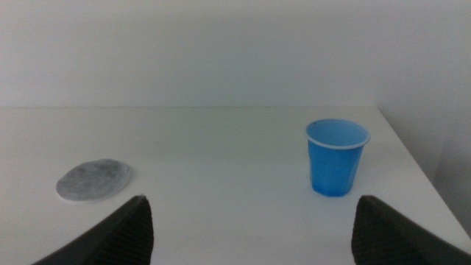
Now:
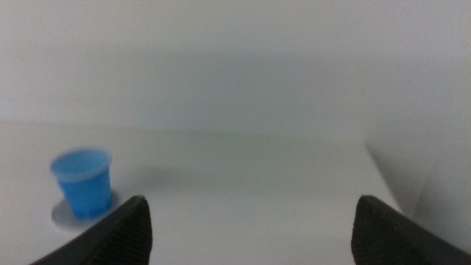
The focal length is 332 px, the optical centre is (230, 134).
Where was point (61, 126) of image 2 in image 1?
[64, 112]
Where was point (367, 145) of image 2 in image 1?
[380, 108]
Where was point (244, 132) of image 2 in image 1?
[251, 105]
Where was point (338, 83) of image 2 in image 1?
[345, 43]
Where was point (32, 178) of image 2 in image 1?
[35, 159]
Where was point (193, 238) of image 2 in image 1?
[203, 201]
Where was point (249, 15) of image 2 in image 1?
out of view
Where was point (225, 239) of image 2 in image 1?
[236, 200]
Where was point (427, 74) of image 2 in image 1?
[437, 26]
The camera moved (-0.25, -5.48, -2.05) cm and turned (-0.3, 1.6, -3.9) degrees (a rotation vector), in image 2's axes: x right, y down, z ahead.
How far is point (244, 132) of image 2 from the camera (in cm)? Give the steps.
Same point in image 1: (251, 105)
Lens distortion: small
Without the rotation = (251, 105) rotated by (0.3, -1.6, 3.9) degrees = (244, 104)
Shift in y = 104 - 132 = -28 px
Pixels from centre = 104 - 134 = -30 px
Depth = (focal length * move down - pixels from centre * move ahead) / shift = (332 * (-5.48) - (-30) * (-2.05)) / (-28) = (-1819.36 - 61.5) / (-28) = -1880.86 / (-28) = 67.2 cm
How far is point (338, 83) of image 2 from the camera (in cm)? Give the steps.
Same point in image 1: (345, 43)
Lens distortion: small
Without the rotation = (345, 43) rotated by (0.3, -1.6, 3.9) degrees = (341, 50)
Shift in y = 50 - 83 = -33 px
Pixels from centre = 50 - 134 = -84 px
Depth = (focal length * move down - pixels from centre * move ahead) / shift = (332 * (-5.48) - (-84) * (-2.05)) / (-33) = (-1819.36 - 172.2) / (-33) = -1991.56 / (-33) = 60.4 cm
